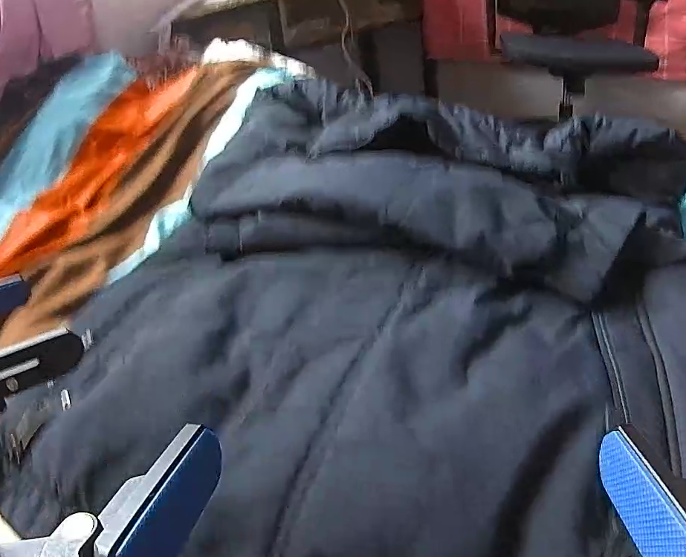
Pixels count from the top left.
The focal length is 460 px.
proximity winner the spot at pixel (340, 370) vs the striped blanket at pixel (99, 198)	The spot at pixel (340, 370).
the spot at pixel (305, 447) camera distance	18.0 centimetres.
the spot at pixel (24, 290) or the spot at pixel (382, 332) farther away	The spot at pixel (24, 290).
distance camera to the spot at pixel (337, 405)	19.6 centimetres.
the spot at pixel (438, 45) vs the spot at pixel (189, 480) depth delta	158.2 centimetres.
